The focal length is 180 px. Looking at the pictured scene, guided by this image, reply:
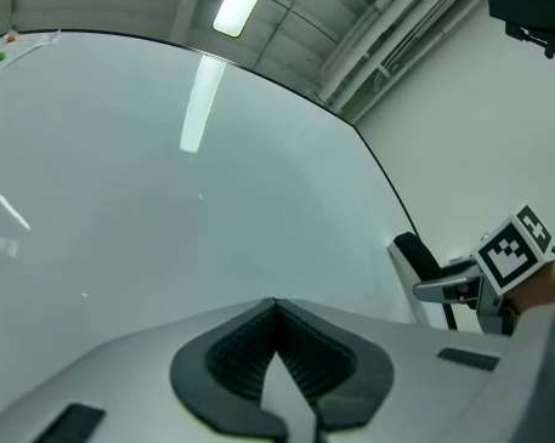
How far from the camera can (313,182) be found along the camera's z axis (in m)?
0.286

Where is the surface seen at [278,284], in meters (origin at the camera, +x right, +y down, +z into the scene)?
(0.001, 0.060, 0.171)

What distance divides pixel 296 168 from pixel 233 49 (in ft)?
5.177

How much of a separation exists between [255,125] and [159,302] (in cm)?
27.8

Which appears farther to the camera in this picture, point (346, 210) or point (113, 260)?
point (346, 210)

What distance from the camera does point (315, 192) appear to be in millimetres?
275

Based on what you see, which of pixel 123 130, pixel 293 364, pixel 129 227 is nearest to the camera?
pixel 293 364

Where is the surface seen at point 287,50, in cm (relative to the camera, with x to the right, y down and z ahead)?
(8.7, -142.5, 117.8)

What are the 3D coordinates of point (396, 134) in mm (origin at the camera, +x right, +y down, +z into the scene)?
(983, -711, 1266)

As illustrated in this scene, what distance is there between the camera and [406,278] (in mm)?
311

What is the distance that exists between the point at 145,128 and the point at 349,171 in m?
0.381

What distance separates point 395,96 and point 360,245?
174.4cm

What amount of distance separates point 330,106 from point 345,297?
167.5 centimetres

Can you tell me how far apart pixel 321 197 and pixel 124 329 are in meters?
0.274

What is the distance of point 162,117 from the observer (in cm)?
18.5

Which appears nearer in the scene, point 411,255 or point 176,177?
point 176,177

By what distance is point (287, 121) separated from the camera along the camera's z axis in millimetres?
346

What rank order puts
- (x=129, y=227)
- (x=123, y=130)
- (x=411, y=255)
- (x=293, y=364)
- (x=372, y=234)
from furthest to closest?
(x=372, y=234) > (x=411, y=255) > (x=123, y=130) > (x=129, y=227) > (x=293, y=364)

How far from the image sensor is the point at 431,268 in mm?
247

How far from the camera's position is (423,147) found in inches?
42.90

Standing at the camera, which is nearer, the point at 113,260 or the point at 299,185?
the point at 113,260

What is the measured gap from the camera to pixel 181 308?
0.388 ft

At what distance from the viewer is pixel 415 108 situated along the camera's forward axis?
43.71 inches
